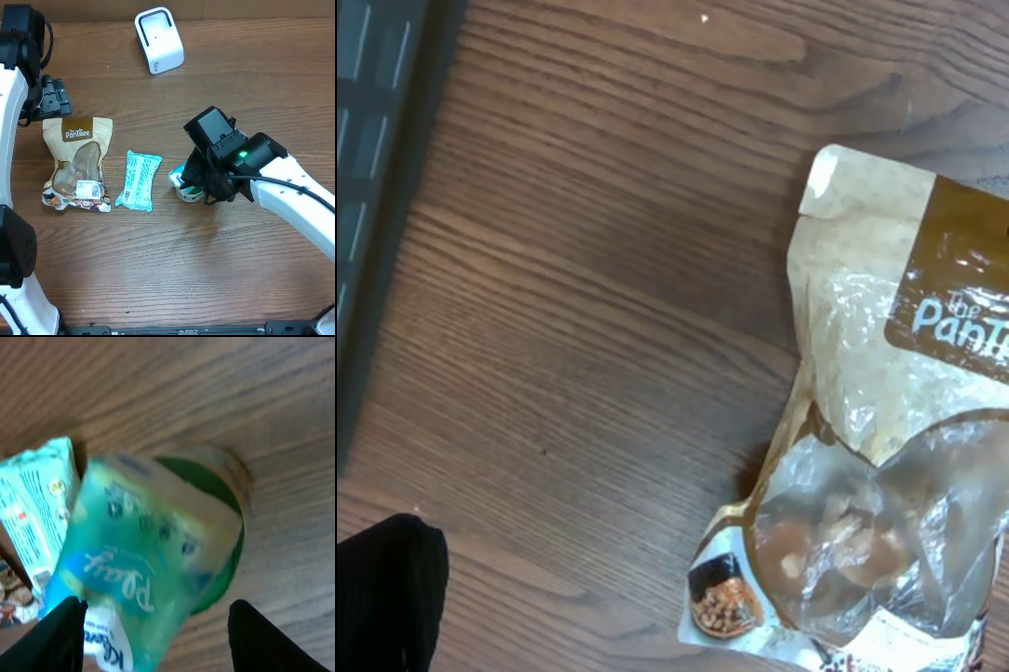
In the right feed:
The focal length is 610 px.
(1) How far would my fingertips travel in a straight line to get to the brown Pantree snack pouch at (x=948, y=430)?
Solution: It's 15.8 centimeters.
